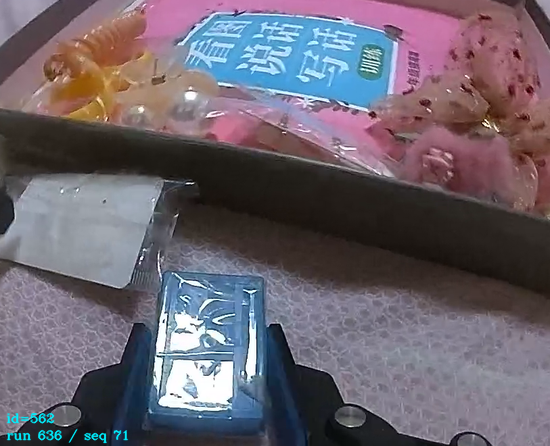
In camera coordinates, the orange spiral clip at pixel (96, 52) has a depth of 18.2 centimeters.
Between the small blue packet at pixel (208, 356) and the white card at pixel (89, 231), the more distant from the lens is the white card.
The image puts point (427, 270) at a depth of 13.8 centimeters.
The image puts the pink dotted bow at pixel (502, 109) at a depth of 15.9 centimeters.
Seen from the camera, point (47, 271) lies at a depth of 13.2 centimeters.
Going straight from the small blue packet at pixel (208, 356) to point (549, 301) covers 12.5 centimeters.
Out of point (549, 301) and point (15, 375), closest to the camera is point (15, 375).
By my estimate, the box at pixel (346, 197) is 12.7 centimeters from the camera.
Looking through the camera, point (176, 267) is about 13.8 centimeters away.
